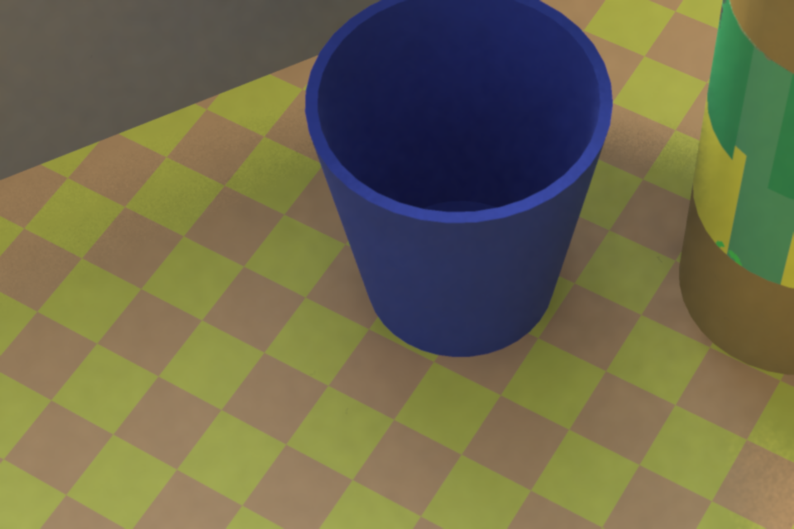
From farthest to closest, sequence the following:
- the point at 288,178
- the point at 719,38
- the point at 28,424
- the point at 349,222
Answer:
the point at 288,178 > the point at 28,424 > the point at 349,222 > the point at 719,38

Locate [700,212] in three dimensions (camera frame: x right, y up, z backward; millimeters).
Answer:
(75, 13, -461)

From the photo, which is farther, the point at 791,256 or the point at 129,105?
the point at 129,105

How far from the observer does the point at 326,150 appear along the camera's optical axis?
43.2 cm

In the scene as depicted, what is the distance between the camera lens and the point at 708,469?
1.534 feet

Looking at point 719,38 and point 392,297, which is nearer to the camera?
point 719,38

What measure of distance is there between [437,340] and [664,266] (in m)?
0.069

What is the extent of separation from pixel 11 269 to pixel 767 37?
0.225m

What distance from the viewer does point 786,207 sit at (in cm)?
42.6

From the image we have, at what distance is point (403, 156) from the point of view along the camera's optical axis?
0.493 metres

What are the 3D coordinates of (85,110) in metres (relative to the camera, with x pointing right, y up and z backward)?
(-0.088, 0.043, -0.521)

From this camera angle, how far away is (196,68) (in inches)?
20.80

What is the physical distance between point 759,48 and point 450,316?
0.113m

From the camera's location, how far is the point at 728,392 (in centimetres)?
48.0

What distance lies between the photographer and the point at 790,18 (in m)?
0.380

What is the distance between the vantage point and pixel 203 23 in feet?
1.691

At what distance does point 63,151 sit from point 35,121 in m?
0.017

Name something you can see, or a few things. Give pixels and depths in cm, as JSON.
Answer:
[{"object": "cup", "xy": [459, 147], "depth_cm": 49.7}]
